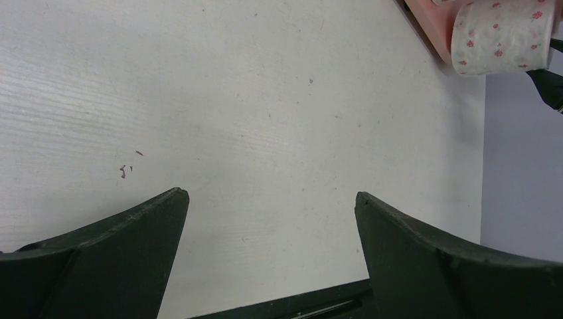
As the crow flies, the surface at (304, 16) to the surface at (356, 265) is 29.3 cm.
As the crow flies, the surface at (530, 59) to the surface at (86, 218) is 55.8 cm.
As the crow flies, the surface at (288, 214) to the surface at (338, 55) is 19.2 cm.
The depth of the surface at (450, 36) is 46.7 cm.
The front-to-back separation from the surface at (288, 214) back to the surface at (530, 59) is 11.8 cm.
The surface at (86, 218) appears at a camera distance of 17.9 cm.
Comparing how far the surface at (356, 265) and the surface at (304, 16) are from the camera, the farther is the surface at (356, 265).
